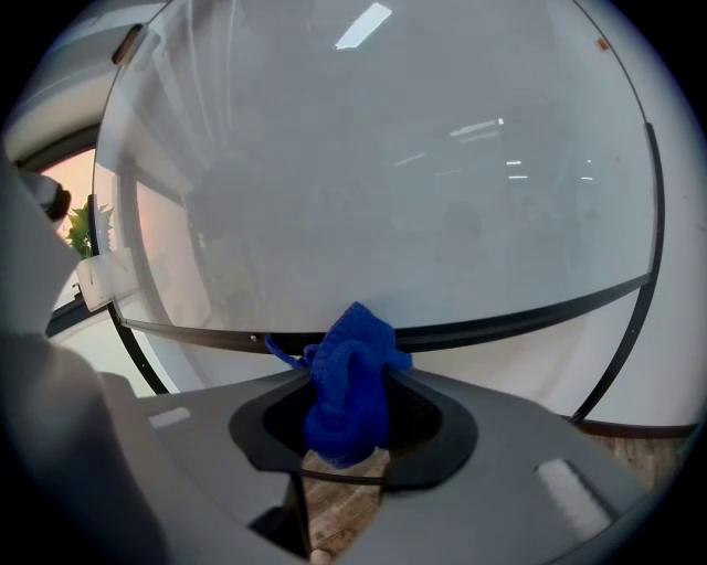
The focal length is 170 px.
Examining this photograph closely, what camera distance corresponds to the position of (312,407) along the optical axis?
8.0 centimetres

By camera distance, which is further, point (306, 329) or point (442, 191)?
point (306, 329)

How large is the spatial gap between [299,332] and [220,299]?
0.069 m

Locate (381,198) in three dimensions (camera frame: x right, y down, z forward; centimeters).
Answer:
(1.4, -4.2, 7.8)

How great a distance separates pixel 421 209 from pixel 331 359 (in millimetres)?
92

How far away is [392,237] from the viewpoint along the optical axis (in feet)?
0.274

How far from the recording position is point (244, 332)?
0.379ft

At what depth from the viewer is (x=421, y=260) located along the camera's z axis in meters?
0.086

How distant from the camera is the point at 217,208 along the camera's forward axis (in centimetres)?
8.6

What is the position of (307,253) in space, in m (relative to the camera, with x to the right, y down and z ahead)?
(-0.026, -0.016, 0.090)

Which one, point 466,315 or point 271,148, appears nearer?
point 271,148

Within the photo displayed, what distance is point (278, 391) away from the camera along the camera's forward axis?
66 millimetres

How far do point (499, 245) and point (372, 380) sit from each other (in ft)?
0.359

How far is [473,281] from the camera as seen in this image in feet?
0.283

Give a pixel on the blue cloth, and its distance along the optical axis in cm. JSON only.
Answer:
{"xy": [349, 381], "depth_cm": 8.8}

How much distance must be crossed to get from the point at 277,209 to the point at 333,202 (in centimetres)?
3.2

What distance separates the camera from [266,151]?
7.3 cm

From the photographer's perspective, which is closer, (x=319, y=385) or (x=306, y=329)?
(x=319, y=385)
